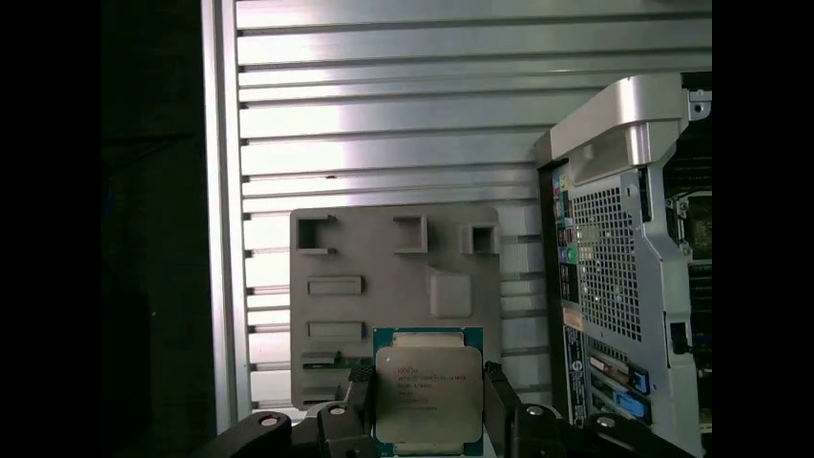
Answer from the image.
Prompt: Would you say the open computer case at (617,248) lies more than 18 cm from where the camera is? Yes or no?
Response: yes

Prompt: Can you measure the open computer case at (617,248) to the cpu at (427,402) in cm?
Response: 20.9

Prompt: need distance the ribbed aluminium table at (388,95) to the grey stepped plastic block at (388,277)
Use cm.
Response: 19.4

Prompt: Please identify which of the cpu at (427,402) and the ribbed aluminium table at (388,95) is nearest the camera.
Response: cpu

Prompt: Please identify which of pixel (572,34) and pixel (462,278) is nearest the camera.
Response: pixel (462,278)

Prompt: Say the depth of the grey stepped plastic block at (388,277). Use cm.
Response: 39.5

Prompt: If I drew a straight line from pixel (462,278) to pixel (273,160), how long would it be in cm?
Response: 25.5

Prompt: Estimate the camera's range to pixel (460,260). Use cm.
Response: 39.7

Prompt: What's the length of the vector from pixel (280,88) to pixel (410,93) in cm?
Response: 14.1

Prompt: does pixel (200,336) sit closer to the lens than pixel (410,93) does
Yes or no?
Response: no

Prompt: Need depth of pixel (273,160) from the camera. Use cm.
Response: 40.3

